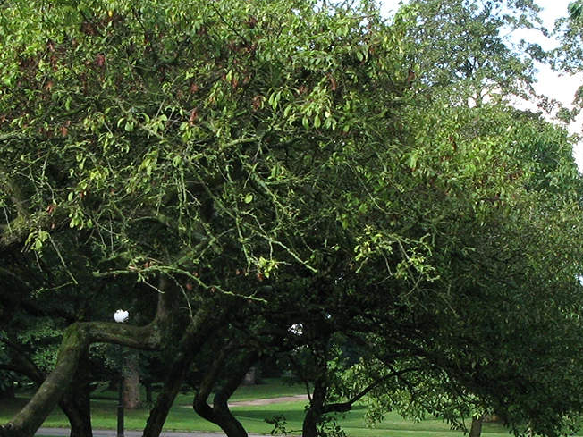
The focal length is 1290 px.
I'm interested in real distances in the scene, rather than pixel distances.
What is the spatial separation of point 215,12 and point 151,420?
554 centimetres

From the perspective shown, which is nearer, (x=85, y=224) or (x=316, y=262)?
(x=85, y=224)

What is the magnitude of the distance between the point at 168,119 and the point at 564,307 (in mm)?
7091

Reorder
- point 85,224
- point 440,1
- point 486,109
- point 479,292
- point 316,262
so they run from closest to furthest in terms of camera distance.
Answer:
point 85,224
point 316,262
point 479,292
point 486,109
point 440,1

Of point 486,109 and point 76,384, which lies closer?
point 76,384

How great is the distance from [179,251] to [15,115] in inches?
76.9

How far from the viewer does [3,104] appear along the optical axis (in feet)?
32.4

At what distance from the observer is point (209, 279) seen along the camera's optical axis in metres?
12.3

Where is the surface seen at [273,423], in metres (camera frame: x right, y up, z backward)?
(-0.25, -2.71, -17.09)

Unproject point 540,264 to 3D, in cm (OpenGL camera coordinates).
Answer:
(268, -50, -1435)

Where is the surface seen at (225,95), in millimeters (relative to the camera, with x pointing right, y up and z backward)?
(-506, 938, -9870)

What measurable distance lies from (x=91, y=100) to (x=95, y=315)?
513 cm

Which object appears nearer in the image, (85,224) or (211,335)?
(85,224)

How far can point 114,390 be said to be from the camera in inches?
2309

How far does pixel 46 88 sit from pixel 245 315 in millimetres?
4342

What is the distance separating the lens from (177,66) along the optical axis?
10383mm

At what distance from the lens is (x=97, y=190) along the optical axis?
31.7ft

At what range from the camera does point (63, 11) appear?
9975 millimetres

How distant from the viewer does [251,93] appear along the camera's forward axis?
10283 mm

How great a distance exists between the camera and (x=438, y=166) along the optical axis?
40.3 feet

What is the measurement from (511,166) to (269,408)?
43.8 metres

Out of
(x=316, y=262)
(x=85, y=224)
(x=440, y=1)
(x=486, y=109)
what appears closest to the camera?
(x=85, y=224)

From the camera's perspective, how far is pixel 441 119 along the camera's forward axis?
13411 mm
